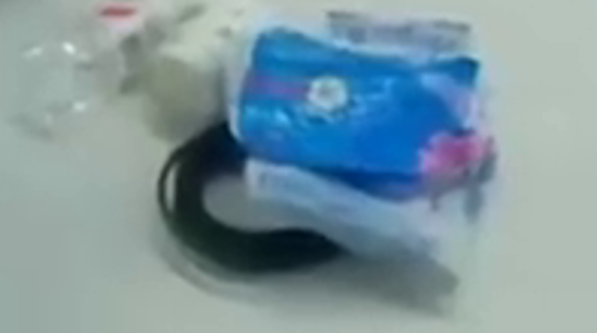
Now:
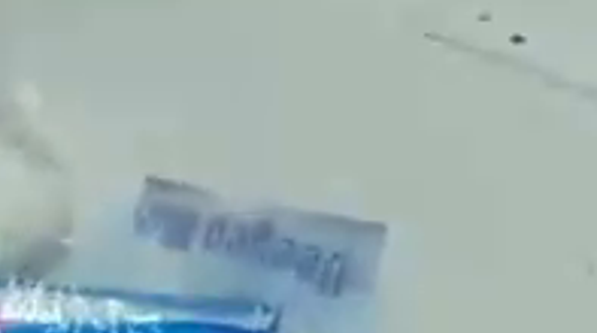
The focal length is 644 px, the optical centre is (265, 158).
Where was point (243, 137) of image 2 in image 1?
[354, 10]
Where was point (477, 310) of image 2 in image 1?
[520, 71]
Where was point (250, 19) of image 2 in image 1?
out of view
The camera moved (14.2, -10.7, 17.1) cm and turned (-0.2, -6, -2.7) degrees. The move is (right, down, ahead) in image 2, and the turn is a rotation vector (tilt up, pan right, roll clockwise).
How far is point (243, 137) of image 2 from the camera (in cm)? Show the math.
Same point in image 1: (354, 10)
Lens distortion: small
With the camera's turn undone = (354, 10) rotated by (0.2, 6, 2.7) degrees = (431, 11)
Shift in x = 431 - 243 = 188 px
Pixels from centre = 431 - 265 = 166 px
Depth = (focal length · move right - pixels from centre · move ahead) / shift = (644 · 14.2 - 166 · 17.1) / 188 = (9144.8 - 2838.6) / 188 = 6306.2 / 188 = 33.5 cm
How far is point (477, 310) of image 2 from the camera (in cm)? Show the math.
Same point in image 1: (520, 71)
Lens distortion: too large to triangulate
Estimated depth ≈ 22.3 cm
